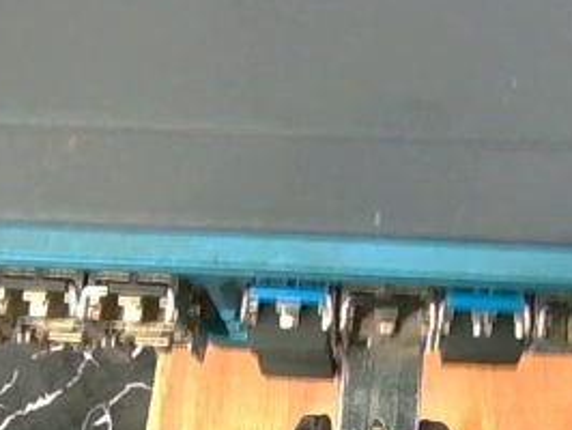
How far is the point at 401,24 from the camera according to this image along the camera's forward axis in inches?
5.23

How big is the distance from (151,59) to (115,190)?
0.022 m

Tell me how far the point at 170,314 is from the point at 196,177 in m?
0.021

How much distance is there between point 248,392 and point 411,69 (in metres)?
0.322

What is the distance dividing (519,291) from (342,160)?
0.104ft

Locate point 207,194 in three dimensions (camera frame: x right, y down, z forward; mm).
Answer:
(-11, -3, 124)

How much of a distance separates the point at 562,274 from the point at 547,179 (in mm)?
14

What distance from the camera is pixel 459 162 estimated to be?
0.399 ft

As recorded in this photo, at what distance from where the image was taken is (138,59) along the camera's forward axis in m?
0.135

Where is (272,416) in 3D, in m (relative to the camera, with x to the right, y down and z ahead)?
(-0.007, 0.101, 0.420)

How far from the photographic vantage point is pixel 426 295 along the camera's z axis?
0.122 m

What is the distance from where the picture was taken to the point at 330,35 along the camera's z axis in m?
0.133

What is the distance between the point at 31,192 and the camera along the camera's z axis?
127mm

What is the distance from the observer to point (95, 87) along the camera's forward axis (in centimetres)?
13.4

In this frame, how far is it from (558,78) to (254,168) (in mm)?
47

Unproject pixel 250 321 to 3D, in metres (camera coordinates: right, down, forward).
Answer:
(-0.005, 0.016, 0.125)

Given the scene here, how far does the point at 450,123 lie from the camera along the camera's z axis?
0.408 ft

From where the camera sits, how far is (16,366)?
47.6 centimetres
